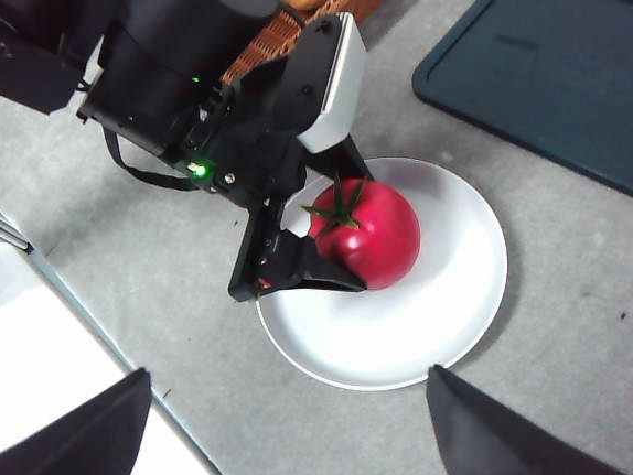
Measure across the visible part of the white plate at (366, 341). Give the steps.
Actual size ~ 17.7 cm
Edges: (321, 380), (472, 188)
Apparent size = sqrt((472 - 321)**2 + (380 - 188)**2) = 244 px
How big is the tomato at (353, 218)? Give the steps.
Actual size ~ 7.7 cm
Edges: (320, 195), (414, 262)
Apparent size = sqrt((414 - 320)**2 + (262 - 195)**2) = 115 px
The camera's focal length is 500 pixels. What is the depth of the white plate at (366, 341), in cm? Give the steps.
Distance from the camera = focal length * actual size / apparent size = 500 * 17.7 / 244 = 36.3 cm
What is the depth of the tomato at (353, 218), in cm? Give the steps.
Distance from the camera = focal length * actual size / apparent size = 500 * 7.7 / 115 = 33.5 cm
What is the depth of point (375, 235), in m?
0.31
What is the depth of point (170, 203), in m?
0.49
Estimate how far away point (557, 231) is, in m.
0.35
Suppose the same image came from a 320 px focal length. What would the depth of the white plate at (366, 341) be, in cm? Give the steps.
Distance from the camera = focal length * actual size / apparent size = 320 * 17.7 / 244 = 23.2 cm
